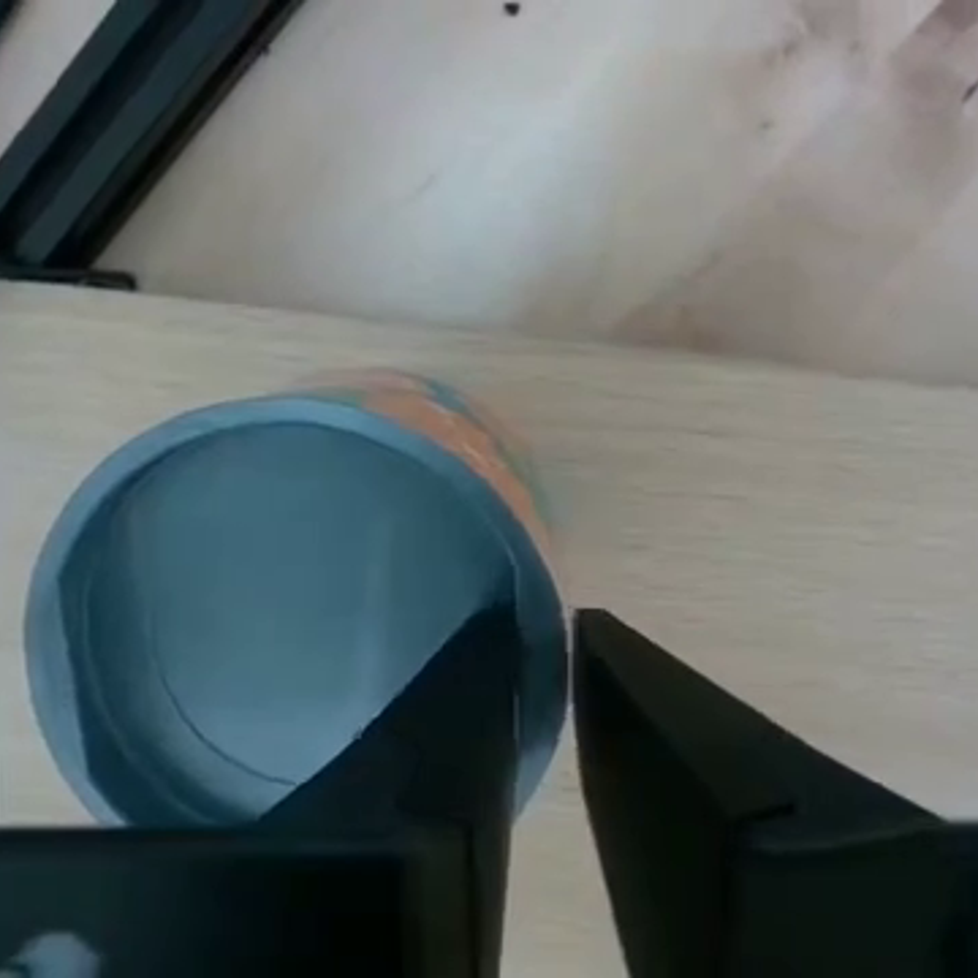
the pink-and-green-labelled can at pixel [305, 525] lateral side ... left
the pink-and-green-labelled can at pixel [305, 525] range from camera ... 4 in
